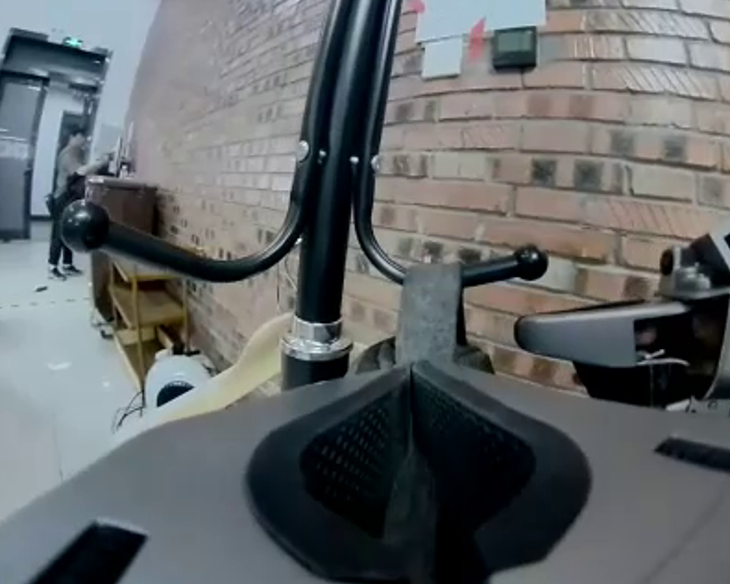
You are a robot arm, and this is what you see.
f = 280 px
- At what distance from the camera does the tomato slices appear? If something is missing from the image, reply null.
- null
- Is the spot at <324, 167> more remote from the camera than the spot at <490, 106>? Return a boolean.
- false
